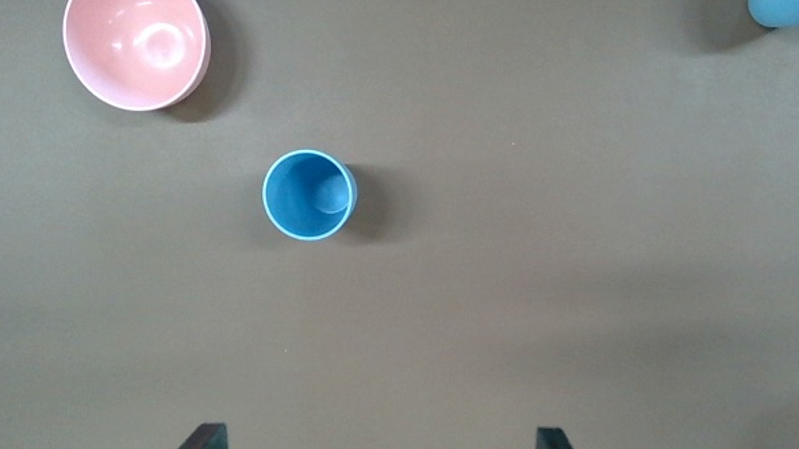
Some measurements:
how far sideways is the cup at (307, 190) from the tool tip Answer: 10.5 cm to the left, approximately.
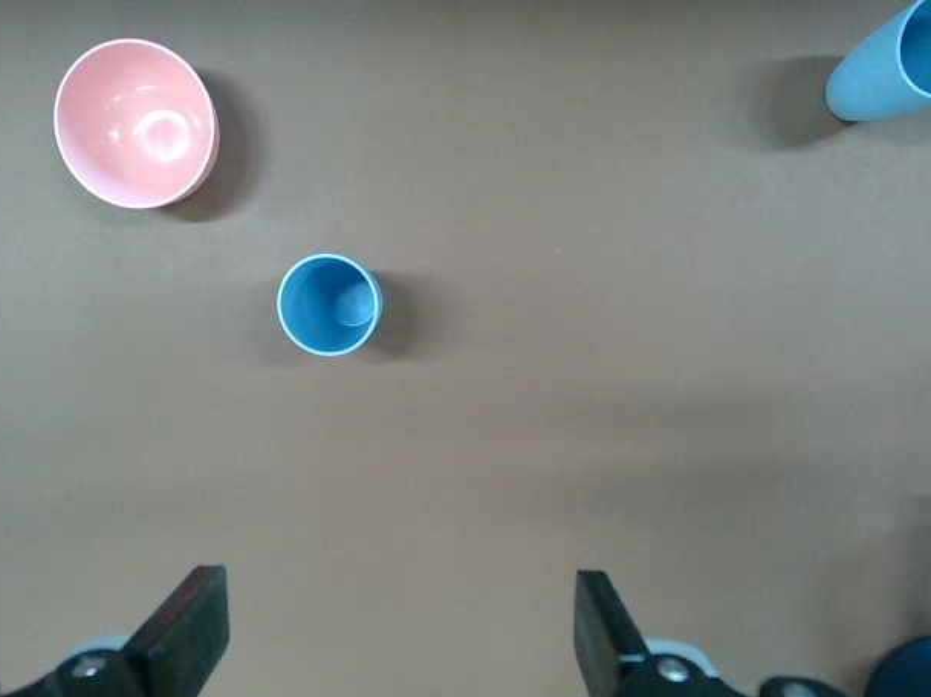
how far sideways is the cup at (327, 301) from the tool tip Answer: 9.6 cm to the left, approximately.
